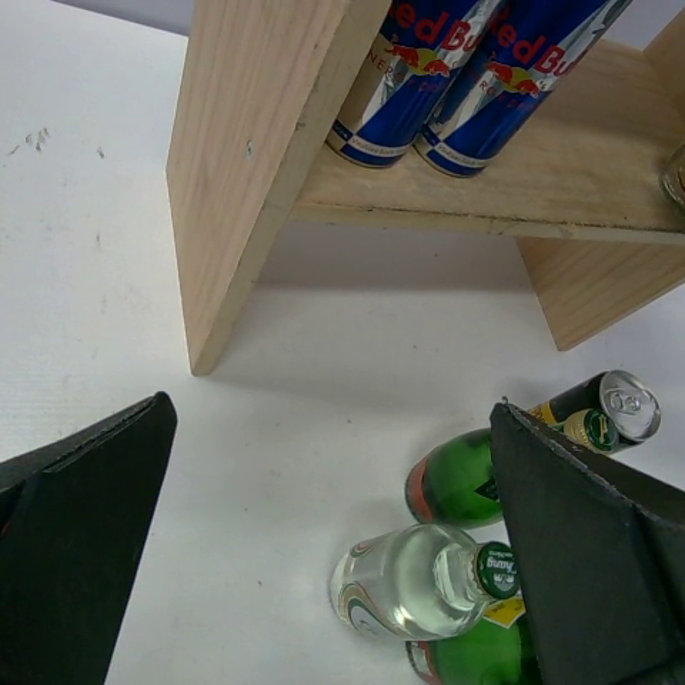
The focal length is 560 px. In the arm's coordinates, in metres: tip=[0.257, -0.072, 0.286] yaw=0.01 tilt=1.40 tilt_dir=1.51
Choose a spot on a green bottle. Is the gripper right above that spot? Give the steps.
Green bottle: pixel (494, 655)
Spot straight below the gripper: (180, 553)
Gap right in the image ≈ 0.170 m
Gap up in the image ≈ -0.058 m
Image right, in the arm's axes = (cos(yaw), sin(yaw)) = (cos(0.01), sin(0.01)) = (1.000, 0.010)
Image up, in the arm's axes = (-sin(yaw), cos(yaw)) = (-0.010, 1.000)
Move = gap right × image right + gap up × image up = 0.170 × (1.000, 0.010) + (-0.058) × (-0.010, 1.000) = (0.171, -0.056) m
Target = tip + move = (0.257, -0.072) + (0.171, -0.056) = (0.428, -0.128) m
Length of the move = √(0.171² + (-0.056)²) = 0.180 m
Lined up (within 0.02 m)? 0.180 ≥ 0.02, so no
